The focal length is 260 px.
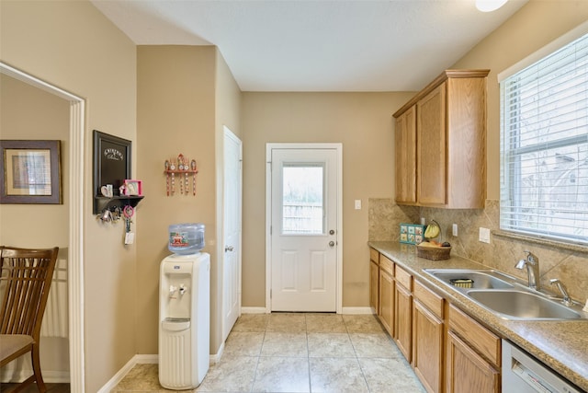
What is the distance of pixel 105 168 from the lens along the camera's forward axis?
1893 millimetres

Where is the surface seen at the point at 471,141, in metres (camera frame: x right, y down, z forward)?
(1.43, -0.44, 2.09)

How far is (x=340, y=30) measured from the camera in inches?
80.1

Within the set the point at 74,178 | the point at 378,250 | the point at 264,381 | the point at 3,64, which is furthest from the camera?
the point at 378,250

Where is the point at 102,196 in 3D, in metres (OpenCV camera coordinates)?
(-1.36, 0.00, 1.85)

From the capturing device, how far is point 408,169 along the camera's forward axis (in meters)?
2.84

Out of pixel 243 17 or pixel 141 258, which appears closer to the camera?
pixel 243 17

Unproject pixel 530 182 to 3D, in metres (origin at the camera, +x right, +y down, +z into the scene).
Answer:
(1.57, -0.09, 1.73)

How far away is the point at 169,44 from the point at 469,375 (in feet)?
10.3

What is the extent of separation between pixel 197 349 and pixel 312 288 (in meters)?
1.61

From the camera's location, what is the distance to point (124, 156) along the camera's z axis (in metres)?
2.10

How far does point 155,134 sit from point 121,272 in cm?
117

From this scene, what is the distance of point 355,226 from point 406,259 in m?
0.91

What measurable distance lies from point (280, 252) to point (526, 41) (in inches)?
113

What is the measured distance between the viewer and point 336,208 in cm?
321

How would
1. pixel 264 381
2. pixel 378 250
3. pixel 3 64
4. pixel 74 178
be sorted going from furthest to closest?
pixel 378 250
pixel 264 381
pixel 74 178
pixel 3 64

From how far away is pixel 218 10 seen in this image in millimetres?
1822

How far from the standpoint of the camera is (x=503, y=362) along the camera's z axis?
115cm

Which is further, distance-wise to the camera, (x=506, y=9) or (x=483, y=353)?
(x=506, y=9)

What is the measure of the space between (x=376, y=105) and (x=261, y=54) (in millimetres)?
1559

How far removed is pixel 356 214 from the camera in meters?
3.22

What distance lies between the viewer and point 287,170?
10.6 ft
